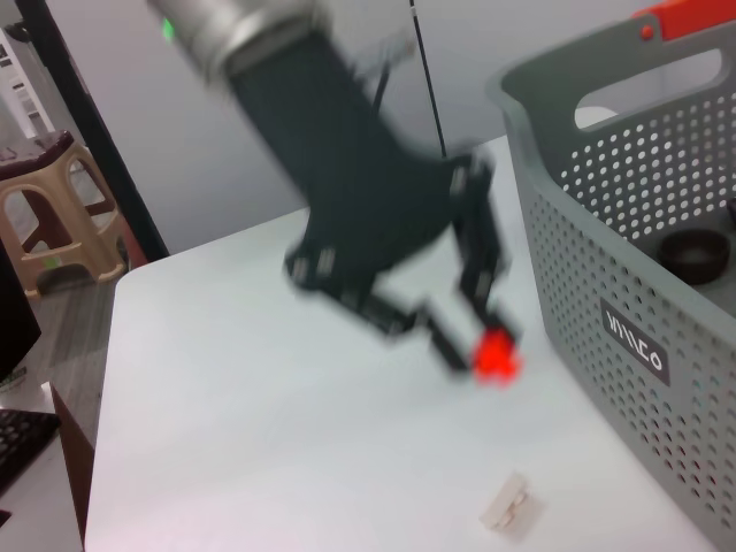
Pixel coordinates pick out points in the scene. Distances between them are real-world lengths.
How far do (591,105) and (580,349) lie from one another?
1.796 feet

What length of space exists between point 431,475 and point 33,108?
265.9 cm

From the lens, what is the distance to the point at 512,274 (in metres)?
0.588

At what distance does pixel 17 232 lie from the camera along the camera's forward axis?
103.05 inches

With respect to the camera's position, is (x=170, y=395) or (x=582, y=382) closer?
(x=582, y=382)

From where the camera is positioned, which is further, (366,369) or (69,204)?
(69,204)

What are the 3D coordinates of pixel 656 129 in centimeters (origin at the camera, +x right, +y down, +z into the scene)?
(19.4, -10.4, 48.5)

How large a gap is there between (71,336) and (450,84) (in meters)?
1.652

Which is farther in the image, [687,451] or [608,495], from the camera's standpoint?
[608,495]

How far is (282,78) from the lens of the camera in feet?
0.931

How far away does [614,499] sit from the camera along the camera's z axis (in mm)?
389

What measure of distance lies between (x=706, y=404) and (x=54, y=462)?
812 mm

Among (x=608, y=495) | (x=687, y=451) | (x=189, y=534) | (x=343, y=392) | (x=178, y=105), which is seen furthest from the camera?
(x=178, y=105)

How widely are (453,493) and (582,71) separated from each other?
27.8 centimetres

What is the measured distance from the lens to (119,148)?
83.2cm

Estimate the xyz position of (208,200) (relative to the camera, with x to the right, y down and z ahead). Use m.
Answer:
(-0.210, -0.101, 0.884)

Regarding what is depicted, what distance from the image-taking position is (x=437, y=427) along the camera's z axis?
469mm

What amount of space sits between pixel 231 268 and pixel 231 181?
19.0cm

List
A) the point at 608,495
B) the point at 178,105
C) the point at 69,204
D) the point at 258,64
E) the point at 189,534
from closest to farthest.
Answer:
the point at 258,64 < the point at 608,495 < the point at 189,534 < the point at 178,105 < the point at 69,204

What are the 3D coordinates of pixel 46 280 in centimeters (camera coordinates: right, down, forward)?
(-116.7, 0.0, 250.4)

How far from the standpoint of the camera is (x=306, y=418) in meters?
0.511

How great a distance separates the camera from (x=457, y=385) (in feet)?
1.626

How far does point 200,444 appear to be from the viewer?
51.9 centimetres
